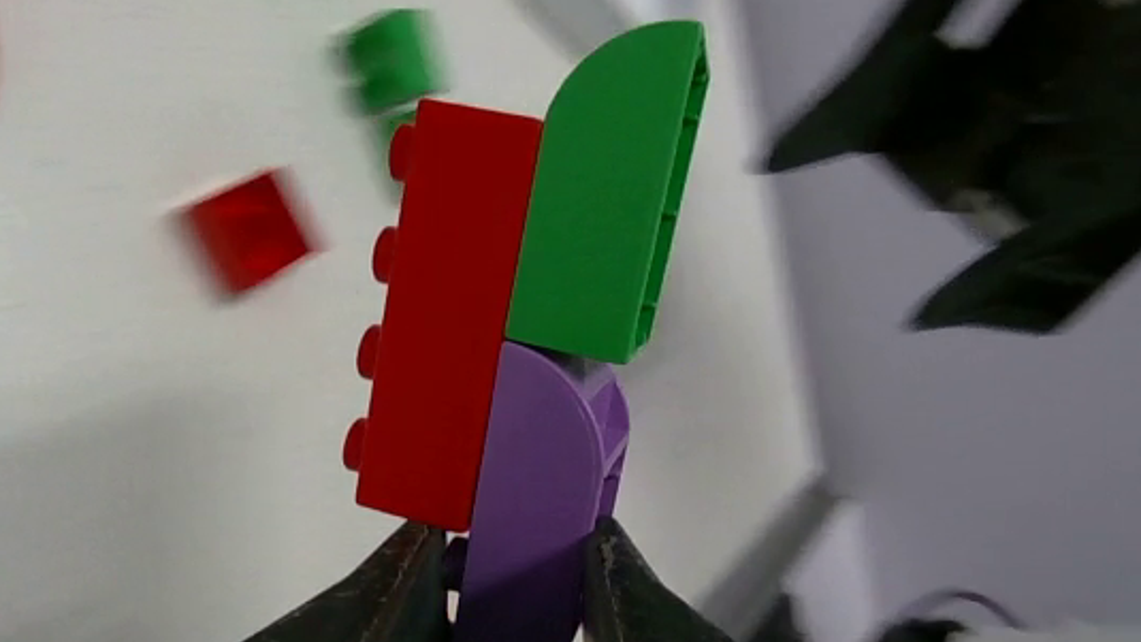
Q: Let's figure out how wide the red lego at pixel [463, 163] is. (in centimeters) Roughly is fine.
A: Approximately 2 centimeters.
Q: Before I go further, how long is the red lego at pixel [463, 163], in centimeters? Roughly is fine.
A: Approximately 6 centimeters.
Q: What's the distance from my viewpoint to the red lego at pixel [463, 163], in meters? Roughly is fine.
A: Approximately 0.12 meters.
